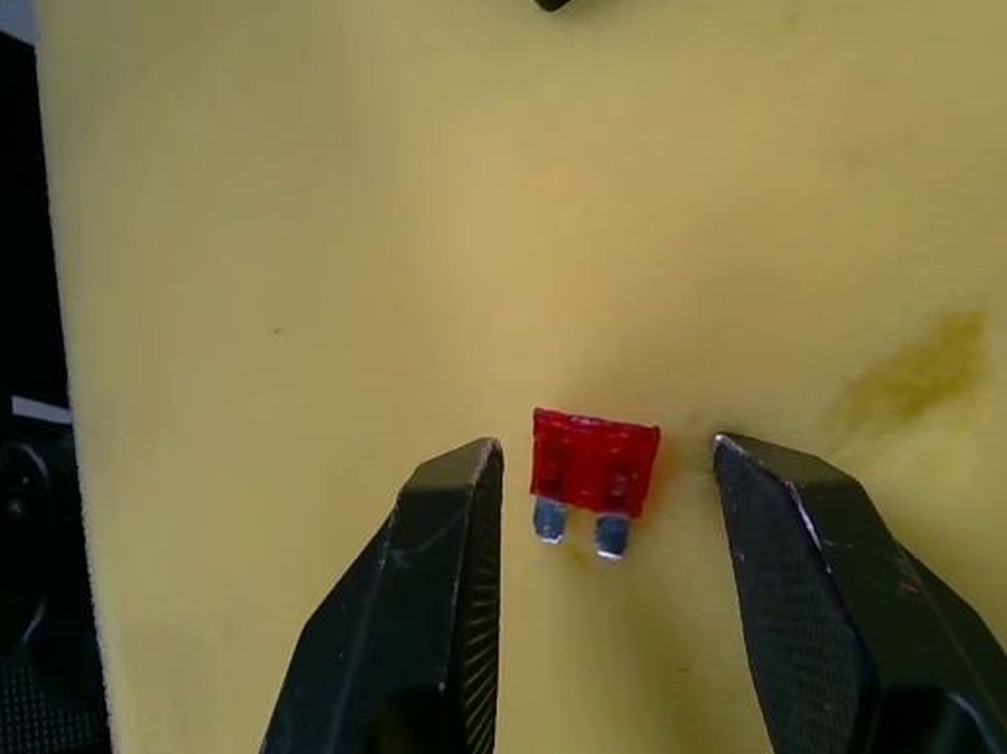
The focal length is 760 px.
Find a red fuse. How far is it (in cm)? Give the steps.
Location: (594, 464)
Edge pixels: (531, 476), (646, 494)
Size in pixels = sqrt((646 - 531)^2 + (494 - 476)^2) = 116 px
Real size ≈ 1.5 cm
Distance = focal length * real size / size in pixels = 760 * 1.5 / 116 = 9.8 cm
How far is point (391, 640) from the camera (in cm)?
6.2
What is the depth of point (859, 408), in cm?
8.9
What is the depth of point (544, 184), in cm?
11.3
